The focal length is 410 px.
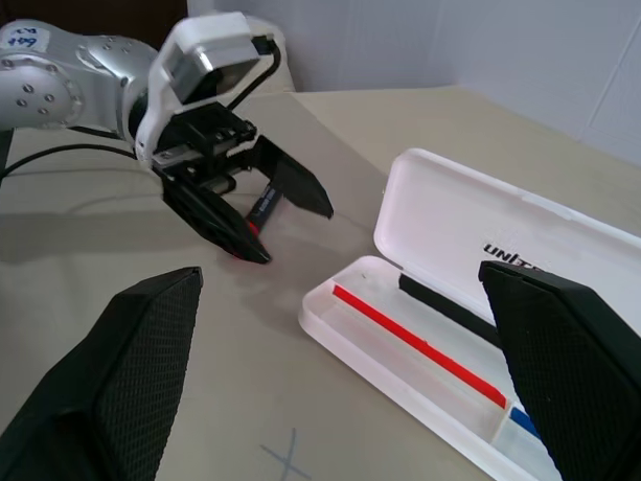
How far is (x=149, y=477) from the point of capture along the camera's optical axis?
0.069 metres

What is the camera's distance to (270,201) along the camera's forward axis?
15.50 inches

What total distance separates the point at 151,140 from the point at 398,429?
22.1cm

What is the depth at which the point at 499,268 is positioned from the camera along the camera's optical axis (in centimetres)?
9.8

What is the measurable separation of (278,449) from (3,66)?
27.7 centimetres

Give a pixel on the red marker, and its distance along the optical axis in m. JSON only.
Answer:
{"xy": [259, 209], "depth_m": 0.384}

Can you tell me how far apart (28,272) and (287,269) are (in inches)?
7.72

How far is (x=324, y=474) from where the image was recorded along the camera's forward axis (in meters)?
0.211

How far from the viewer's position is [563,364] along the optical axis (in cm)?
7.1

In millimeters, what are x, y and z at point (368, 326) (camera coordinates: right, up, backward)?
(34, -61, -291)

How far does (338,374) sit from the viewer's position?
259 millimetres

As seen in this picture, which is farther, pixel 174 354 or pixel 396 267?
pixel 396 267

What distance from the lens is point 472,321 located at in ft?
0.973

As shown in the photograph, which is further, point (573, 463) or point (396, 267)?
point (396, 267)

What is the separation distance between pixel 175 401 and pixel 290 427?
165 millimetres

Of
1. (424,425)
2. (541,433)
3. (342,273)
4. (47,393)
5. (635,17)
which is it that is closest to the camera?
(47,393)

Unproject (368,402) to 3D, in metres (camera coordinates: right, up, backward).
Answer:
(0.029, -0.097, -0.247)

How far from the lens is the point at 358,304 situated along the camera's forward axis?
303 mm
